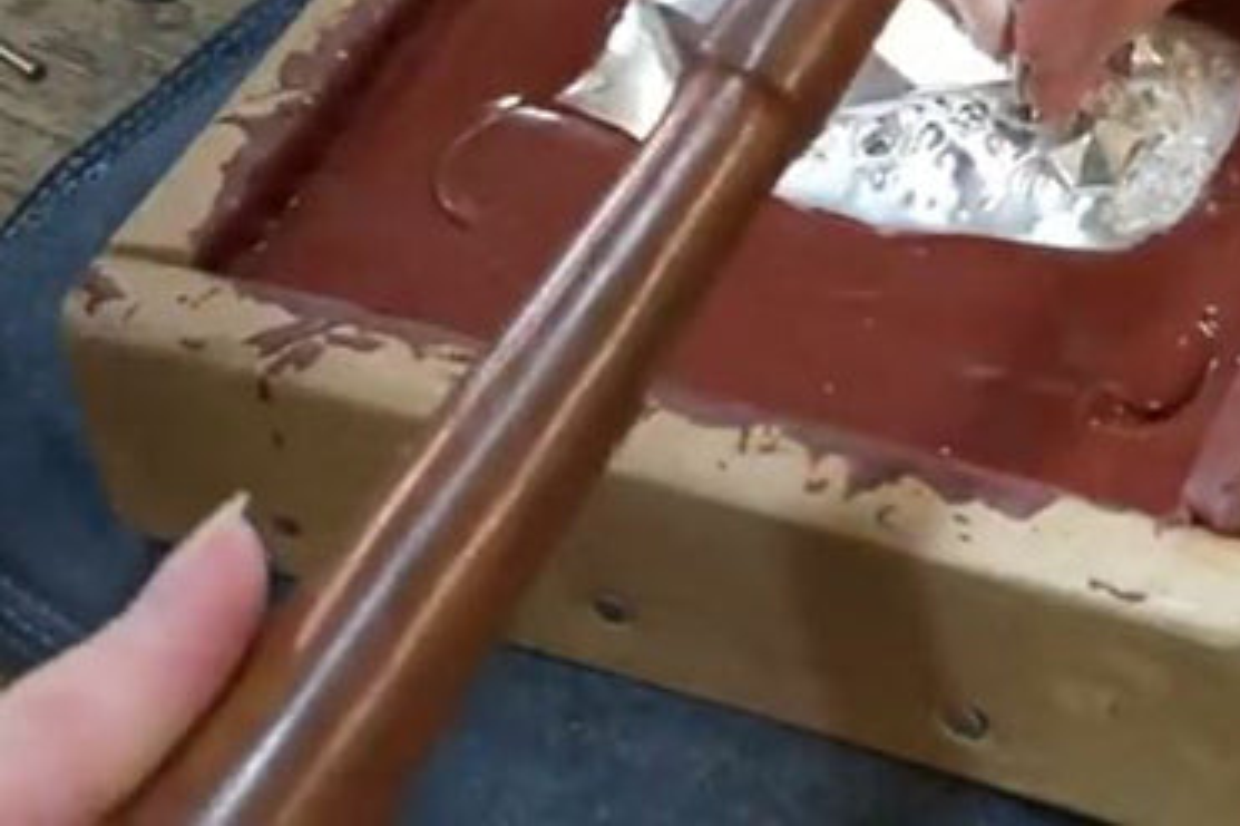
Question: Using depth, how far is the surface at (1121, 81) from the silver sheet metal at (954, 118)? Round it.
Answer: 3 cm

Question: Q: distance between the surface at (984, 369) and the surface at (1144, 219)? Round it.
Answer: 5 cm

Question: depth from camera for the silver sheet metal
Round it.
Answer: 90 cm

